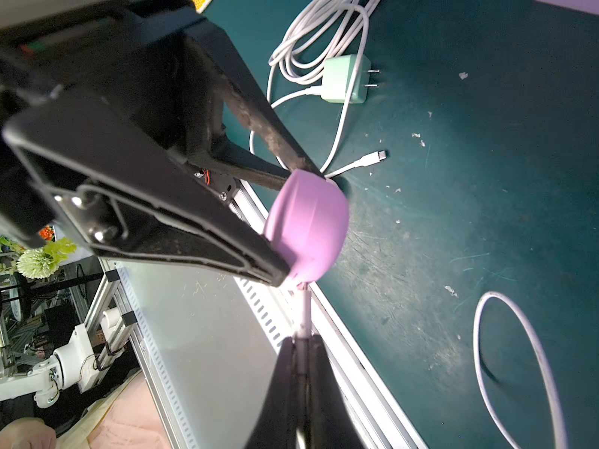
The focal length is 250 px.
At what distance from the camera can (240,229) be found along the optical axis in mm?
82

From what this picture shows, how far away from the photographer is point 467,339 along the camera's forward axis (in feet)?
0.82

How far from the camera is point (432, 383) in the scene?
0.27m

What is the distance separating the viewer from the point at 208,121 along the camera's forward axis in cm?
11.6

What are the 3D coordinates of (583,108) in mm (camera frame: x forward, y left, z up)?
(188, -216, 82)

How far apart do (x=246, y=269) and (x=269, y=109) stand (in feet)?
0.21

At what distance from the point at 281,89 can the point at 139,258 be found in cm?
30.1

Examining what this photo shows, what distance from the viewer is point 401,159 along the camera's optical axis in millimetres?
262

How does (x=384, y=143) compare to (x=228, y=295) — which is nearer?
(x=384, y=143)

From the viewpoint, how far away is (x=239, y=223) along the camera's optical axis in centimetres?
8.2

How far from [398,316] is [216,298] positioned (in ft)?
1.02

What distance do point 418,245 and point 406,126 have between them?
11.5 cm

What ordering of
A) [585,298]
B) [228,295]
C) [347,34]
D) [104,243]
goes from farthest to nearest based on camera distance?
[228,295]
[347,34]
[585,298]
[104,243]

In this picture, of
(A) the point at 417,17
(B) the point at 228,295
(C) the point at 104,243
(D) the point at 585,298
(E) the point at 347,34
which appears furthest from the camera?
(B) the point at 228,295

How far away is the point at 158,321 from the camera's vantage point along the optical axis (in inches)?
22.95

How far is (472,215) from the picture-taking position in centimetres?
23.5

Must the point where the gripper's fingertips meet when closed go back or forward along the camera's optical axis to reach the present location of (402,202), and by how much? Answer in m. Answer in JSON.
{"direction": "forward", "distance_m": 0.170}

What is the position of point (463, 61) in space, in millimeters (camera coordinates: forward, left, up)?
(223, -149, 138)

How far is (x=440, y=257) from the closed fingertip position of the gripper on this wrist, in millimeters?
209

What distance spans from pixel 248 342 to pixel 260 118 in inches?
15.49

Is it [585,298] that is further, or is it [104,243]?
[585,298]

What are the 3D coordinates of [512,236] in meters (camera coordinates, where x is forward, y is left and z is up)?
(0.222, -0.185, -0.009)

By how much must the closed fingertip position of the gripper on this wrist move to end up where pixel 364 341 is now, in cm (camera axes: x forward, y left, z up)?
(21.3, -7.3, -8.4)

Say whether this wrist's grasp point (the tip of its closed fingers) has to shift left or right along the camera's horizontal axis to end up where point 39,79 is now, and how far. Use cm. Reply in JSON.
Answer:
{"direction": "left", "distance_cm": 7.0}

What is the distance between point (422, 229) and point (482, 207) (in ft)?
0.18

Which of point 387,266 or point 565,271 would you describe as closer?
point 565,271

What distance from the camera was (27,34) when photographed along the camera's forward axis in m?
0.06
